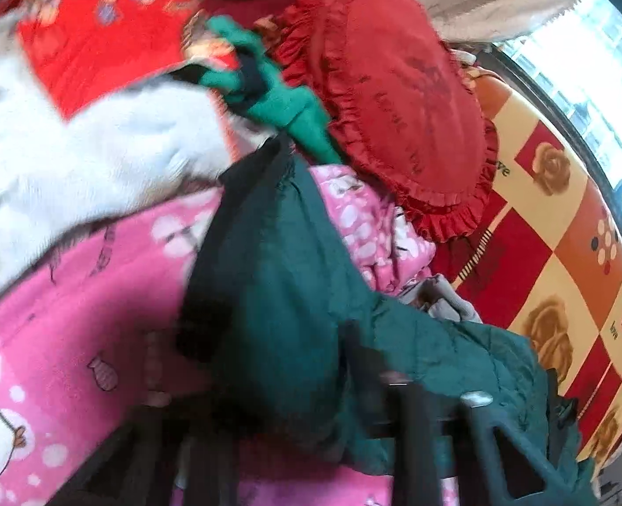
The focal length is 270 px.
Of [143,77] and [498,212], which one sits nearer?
[143,77]

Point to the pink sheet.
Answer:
(75, 328)

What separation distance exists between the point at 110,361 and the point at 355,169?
0.25 metres

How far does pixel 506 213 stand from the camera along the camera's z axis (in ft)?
1.35

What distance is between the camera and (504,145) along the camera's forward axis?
1.324 feet

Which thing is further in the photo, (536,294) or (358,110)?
(536,294)

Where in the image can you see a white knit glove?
(75, 151)

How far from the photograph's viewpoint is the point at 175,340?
90 mm

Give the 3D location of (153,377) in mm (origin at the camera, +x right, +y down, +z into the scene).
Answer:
(-59, 46, 81)

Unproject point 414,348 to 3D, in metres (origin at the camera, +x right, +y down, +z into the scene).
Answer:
(0.067, 0.062, 0.160)

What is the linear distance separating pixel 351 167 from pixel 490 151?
1.191ft

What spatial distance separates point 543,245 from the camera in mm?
380

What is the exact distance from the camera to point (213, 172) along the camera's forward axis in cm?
13.5

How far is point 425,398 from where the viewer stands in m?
0.06

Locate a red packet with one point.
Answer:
(97, 41)

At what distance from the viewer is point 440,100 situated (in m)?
0.30

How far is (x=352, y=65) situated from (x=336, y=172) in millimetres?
138

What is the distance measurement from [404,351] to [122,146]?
7.46 inches

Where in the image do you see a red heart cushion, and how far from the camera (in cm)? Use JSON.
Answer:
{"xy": [396, 98], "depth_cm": 26.3}

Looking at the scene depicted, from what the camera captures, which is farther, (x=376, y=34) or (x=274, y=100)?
(x=376, y=34)

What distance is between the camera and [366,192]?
256 millimetres
